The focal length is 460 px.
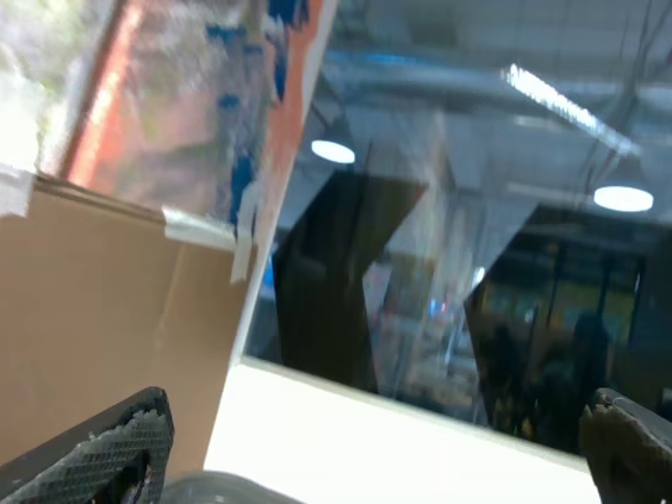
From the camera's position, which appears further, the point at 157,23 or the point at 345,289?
the point at 345,289

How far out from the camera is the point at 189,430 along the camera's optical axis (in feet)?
2.797

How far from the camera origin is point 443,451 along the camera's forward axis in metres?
0.791

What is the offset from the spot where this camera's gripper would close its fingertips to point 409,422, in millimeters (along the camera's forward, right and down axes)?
(729, 129, 279)

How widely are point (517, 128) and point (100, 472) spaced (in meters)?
0.900

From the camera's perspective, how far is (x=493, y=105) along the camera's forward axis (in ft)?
2.818

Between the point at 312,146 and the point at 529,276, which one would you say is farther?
the point at 312,146

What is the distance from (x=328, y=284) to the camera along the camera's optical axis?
92.6cm

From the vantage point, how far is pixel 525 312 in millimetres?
801

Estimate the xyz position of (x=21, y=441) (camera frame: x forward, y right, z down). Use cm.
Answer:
(56.4, -36.9, 22.4)

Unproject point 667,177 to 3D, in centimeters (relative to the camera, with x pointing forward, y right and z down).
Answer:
(75.6, 59.0, -13.4)

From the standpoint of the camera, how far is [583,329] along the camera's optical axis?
2.522 ft

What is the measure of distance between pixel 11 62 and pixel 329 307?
0.618m

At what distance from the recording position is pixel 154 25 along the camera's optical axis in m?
0.615

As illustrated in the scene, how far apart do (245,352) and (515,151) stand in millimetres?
672

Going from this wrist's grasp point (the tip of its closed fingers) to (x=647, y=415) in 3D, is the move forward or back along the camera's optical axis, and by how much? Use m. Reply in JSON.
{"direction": "back", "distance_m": 0.021}

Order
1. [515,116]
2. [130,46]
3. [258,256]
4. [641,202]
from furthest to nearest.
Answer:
[258,256] → [515,116] → [641,202] → [130,46]

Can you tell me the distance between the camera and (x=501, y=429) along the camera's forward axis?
2.581ft

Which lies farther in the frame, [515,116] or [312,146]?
[312,146]

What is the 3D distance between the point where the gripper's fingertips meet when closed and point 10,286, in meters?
0.547

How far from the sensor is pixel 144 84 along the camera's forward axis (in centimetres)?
62.0

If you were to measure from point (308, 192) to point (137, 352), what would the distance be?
447mm

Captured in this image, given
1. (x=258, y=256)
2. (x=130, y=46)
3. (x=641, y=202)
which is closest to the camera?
(x=130, y=46)

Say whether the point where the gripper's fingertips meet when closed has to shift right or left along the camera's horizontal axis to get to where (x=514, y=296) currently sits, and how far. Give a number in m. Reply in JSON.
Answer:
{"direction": "right", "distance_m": 0.322}

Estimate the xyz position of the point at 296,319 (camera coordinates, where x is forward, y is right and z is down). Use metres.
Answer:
(0.940, -0.079, 0.139)

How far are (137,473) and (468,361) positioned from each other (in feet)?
2.634

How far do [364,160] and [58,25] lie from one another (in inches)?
21.80
